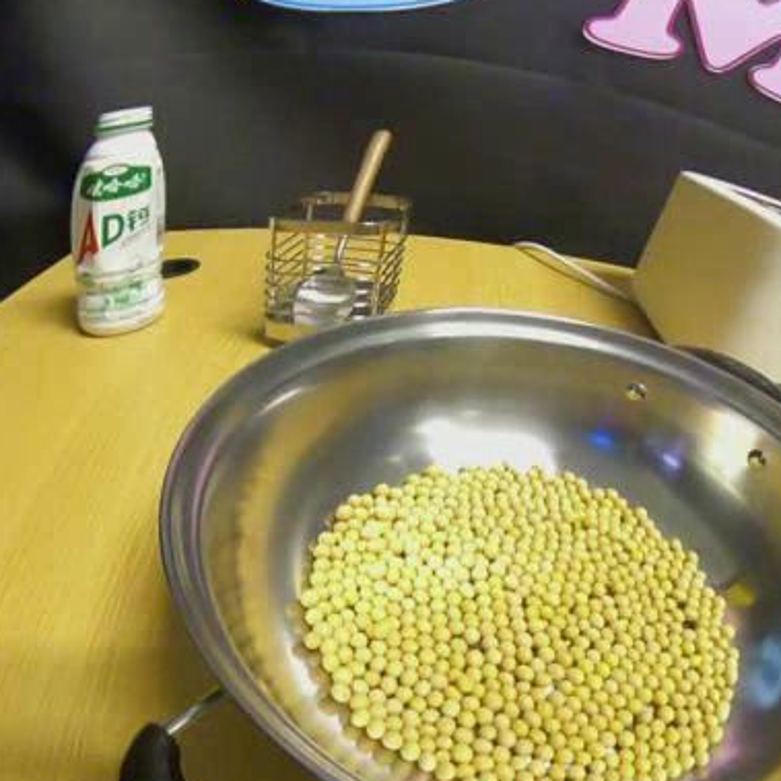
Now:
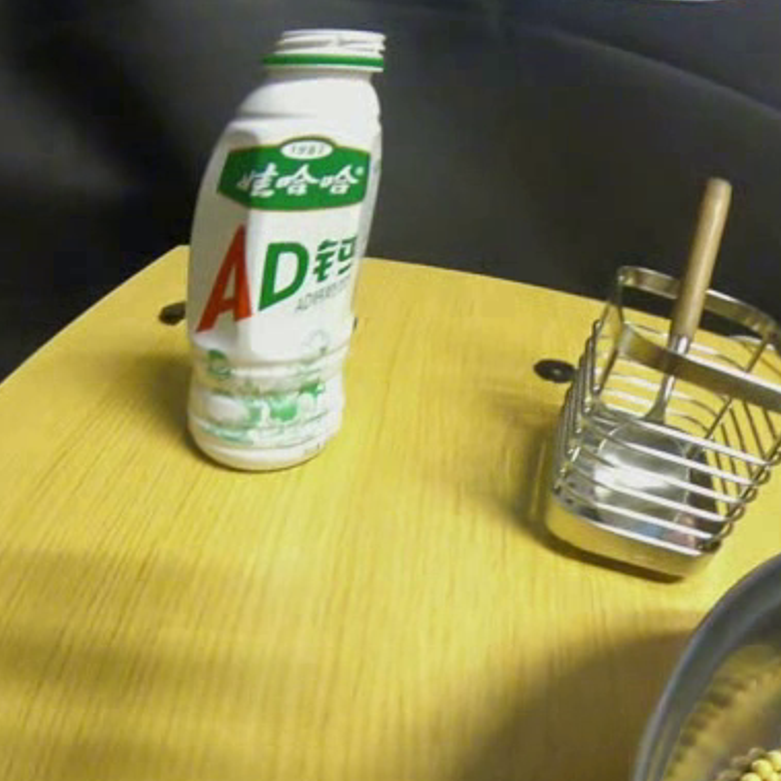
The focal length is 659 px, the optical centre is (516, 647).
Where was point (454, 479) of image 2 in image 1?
[229, 327]
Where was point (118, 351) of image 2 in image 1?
[51, 297]
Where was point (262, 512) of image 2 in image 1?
[109, 351]
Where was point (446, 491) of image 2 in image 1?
[222, 333]
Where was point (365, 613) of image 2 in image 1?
[145, 381]
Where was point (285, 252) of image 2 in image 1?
[111, 219]
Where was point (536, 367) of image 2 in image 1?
hidden
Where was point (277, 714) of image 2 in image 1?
[85, 418]
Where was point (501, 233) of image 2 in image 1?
hidden
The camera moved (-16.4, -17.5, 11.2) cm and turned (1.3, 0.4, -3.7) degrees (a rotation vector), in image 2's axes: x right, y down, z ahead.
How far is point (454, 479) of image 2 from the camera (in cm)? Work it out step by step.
In image 1: (229, 327)
Lens distortion: too large to triangulate
Depth by eye: about 26.6 cm
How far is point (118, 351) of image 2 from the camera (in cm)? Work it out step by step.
In image 1: (51, 297)
Lens distortion: too large to triangulate
Depth by eye: about 27.0 cm
